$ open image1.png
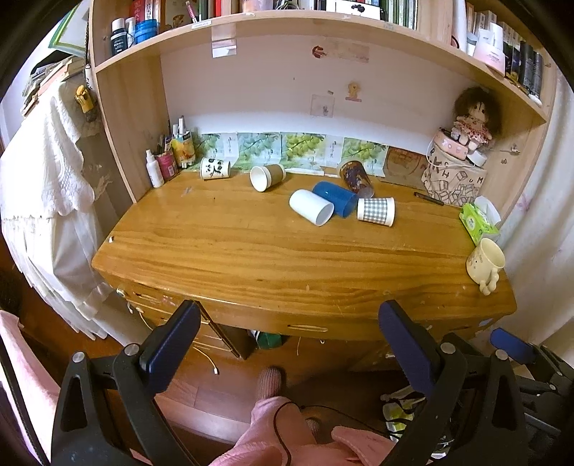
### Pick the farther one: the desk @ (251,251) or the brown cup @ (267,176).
the brown cup

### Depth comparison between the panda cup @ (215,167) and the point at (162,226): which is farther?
the panda cup @ (215,167)

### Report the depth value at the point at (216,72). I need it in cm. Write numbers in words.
fifty-three centimetres

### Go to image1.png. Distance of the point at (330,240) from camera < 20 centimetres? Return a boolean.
false

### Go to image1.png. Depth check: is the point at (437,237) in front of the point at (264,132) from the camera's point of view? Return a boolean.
true

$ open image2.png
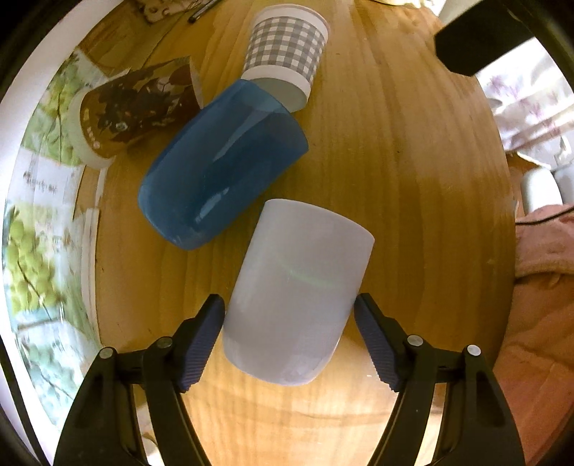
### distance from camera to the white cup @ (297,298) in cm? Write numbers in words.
nine centimetres

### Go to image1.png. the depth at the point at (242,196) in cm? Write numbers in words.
fifty-nine centimetres

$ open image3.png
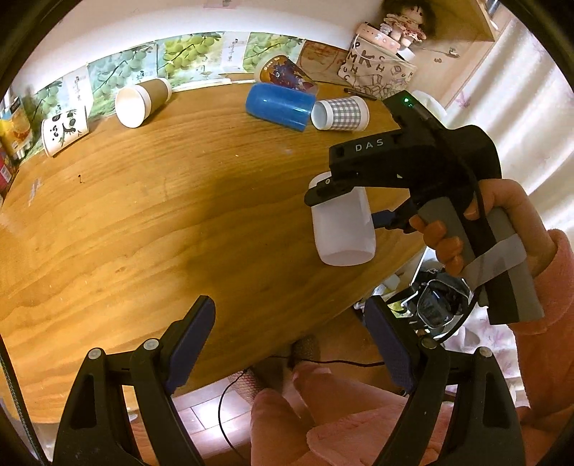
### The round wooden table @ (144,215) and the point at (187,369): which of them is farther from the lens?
the round wooden table @ (144,215)

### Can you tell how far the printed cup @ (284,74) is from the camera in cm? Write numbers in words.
thirty-two centimetres

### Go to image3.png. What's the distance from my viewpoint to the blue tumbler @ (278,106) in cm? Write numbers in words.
twenty-eight centimetres

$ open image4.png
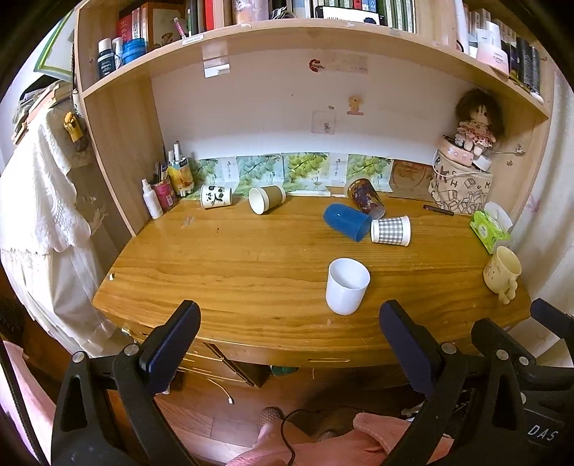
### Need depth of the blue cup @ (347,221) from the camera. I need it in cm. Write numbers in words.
forty-eight centimetres

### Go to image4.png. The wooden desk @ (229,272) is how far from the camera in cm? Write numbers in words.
forty-five centimetres

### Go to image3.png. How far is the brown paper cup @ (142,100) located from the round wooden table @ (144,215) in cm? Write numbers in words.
eighteen centimetres

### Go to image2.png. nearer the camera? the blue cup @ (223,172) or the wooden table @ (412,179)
the blue cup

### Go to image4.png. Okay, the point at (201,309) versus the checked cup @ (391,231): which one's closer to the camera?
the point at (201,309)

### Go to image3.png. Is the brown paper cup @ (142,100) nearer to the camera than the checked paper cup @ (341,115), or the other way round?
the brown paper cup

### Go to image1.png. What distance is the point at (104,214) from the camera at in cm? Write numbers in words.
fifty-three centimetres

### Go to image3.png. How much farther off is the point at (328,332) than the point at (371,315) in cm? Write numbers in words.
eighty-three centimetres

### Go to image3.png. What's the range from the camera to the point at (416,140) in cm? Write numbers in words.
eleven centimetres

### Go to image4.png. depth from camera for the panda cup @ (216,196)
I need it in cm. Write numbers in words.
fifty-nine centimetres

